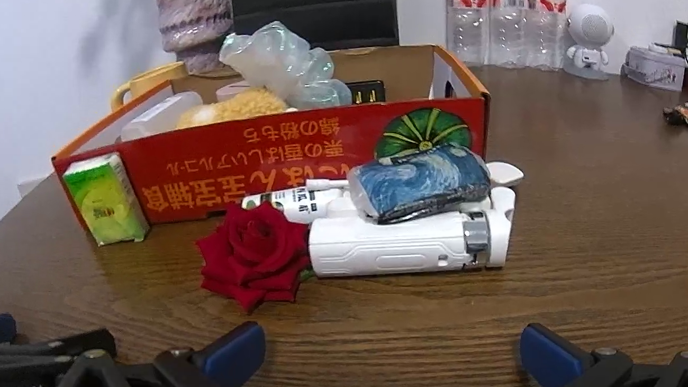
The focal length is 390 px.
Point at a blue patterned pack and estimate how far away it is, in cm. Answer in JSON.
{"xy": [423, 187], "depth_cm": 19.2}
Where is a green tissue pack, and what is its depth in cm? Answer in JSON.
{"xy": [107, 203], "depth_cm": 22.0}
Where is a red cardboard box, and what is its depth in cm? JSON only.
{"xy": [267, 163], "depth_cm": 23.6}
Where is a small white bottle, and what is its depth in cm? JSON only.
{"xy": [293, 203], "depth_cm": 22.5}
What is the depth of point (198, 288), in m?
0.203
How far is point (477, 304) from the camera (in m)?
0.186
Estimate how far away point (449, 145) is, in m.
0.222
